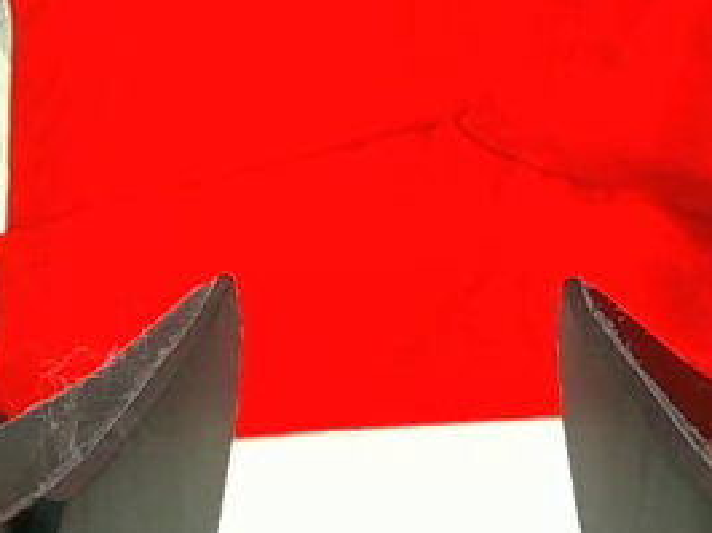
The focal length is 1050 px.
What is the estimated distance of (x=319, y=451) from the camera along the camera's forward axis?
0.416 metres

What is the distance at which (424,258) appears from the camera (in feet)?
1.236

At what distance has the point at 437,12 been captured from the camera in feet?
1.253

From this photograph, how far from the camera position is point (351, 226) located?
1.335 feet

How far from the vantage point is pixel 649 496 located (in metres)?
0.096

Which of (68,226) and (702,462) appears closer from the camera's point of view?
(702,462)

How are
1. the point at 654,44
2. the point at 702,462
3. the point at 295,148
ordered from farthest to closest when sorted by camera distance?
the point at 295,148
the point at 654,44
the point at 702,462

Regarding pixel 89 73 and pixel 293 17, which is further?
pixel 89 73

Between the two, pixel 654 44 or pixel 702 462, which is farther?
pixel 654 44

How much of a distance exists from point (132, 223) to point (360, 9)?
7.03 inches

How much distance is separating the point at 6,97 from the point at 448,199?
1.290ft

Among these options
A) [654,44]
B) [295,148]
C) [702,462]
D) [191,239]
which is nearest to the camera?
[702,462]

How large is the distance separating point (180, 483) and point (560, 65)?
0.831 ft

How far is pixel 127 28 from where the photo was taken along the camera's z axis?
550 millimetres

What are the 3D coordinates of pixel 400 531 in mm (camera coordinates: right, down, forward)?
(16, 93, 381)

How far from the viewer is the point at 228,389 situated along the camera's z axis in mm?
142

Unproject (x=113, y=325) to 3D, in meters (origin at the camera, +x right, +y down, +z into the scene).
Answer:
(-0.121, 0.028, 0.535)

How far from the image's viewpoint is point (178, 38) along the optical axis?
510 mm

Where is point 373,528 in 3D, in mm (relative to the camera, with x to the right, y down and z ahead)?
(7, 94, 390)

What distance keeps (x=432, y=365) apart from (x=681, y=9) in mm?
148

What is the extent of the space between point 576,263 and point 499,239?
1.35 inches

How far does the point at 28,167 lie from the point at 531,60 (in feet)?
1.233

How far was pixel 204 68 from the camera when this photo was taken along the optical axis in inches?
19.42
